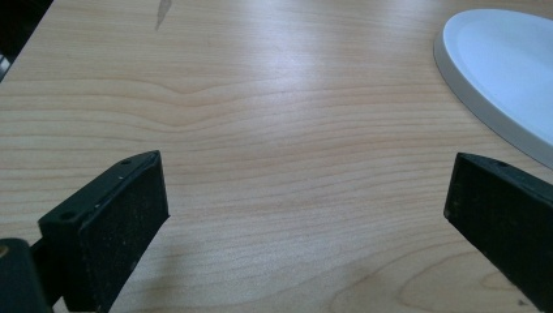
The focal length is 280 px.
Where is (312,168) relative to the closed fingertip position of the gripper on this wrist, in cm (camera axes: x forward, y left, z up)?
(2.7, -0.8, -0.4)

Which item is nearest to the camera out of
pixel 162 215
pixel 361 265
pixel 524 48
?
pixel 162 215

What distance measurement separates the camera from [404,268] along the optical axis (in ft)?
0.376

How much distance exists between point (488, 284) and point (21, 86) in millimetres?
238

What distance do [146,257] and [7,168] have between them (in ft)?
0.241

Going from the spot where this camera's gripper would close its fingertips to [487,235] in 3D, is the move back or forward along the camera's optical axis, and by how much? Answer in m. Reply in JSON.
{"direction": "back", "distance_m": 0.036}

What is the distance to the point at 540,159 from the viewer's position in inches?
6.40

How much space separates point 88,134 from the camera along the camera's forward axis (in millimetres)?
133

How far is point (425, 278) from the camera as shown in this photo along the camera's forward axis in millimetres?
113

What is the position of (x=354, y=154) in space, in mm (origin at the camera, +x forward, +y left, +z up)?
(148, -40, 1)

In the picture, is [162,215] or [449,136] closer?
[162,215]

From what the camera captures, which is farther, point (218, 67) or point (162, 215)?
point (218, 67)

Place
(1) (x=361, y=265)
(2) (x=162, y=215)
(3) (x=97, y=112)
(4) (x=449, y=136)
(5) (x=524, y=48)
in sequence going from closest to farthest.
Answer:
(2) (x=162, y=215), (1) (x=361, y=265), (3) (x=97, y=112), (4) (x=449, y=136), (5) (x=524, y=48)

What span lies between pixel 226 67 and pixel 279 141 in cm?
6.6

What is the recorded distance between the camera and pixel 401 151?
15.4 centimetres

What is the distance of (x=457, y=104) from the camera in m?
0.187

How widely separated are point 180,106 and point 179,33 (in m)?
0.072

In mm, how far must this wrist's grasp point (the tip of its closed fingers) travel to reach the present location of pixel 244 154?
37

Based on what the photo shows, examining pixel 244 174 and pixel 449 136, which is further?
pixel 449 136

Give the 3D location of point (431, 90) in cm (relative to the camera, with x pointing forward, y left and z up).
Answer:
(19.2, -10.6, 4.5)

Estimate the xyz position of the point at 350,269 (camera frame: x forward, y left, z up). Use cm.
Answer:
(11.1, -2.9, -4.4)

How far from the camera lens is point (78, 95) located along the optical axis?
147 mm

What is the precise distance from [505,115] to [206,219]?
182 millimetres

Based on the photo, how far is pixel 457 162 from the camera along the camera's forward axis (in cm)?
8.5

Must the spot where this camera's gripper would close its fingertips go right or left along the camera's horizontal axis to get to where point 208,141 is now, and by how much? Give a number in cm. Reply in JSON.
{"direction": "left", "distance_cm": 4.4}

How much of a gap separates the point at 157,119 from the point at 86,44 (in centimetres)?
8.0

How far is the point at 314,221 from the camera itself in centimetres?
12.2
